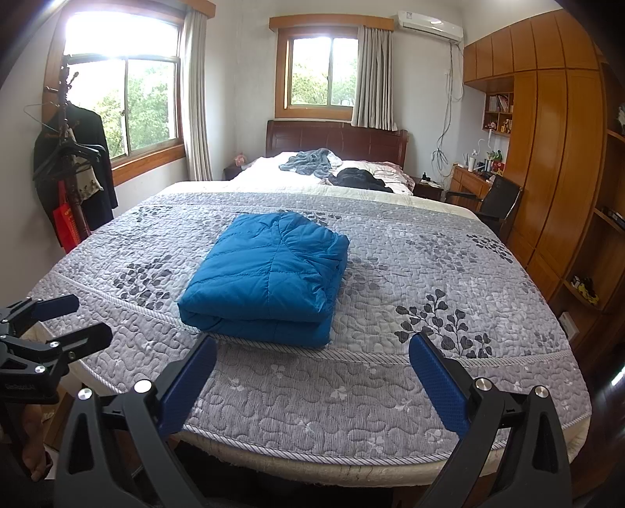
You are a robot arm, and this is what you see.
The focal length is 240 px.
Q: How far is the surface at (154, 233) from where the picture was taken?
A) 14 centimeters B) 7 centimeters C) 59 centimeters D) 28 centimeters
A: C
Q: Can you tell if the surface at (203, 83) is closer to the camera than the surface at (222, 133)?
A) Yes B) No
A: A
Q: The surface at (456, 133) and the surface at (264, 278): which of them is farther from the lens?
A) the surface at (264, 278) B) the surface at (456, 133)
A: B
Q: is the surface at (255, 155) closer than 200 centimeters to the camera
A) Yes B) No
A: B
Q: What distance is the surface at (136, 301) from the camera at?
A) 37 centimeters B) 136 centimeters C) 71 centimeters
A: A
